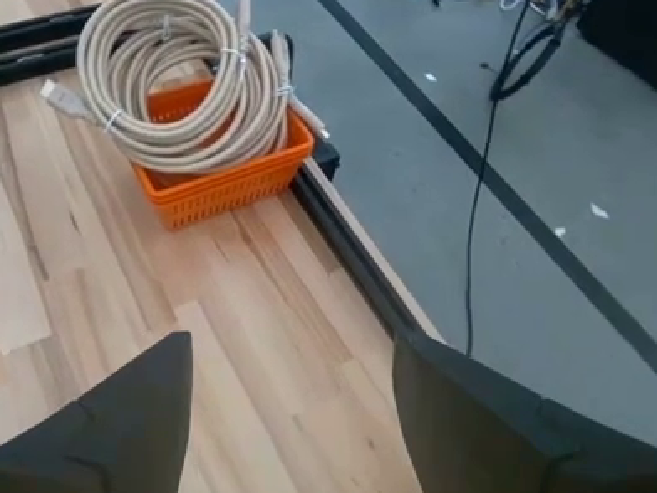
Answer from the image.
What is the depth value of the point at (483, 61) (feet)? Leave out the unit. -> 7.0
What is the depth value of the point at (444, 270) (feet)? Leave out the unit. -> 5.1
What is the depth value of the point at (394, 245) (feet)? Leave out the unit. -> 5.2
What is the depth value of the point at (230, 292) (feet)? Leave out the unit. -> 1.5
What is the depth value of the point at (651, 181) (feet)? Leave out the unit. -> 6.3
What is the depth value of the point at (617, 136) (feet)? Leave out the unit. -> 6.6
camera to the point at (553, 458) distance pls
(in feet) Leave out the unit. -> 0.2
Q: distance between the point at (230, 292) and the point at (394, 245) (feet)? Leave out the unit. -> 3.8
